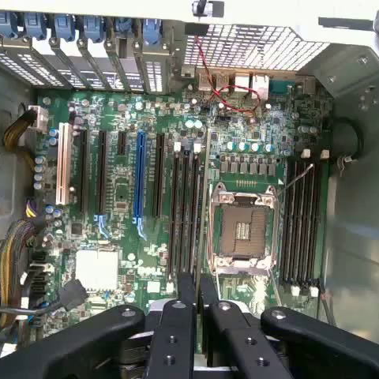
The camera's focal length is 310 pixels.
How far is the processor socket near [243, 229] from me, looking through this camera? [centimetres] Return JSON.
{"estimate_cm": 34.4}
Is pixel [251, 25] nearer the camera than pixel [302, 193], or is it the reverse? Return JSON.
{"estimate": "pixel [251, 25]"}
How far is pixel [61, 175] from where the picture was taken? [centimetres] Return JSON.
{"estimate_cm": 31.3}
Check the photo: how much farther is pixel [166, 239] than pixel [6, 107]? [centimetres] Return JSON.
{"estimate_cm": 6.5}
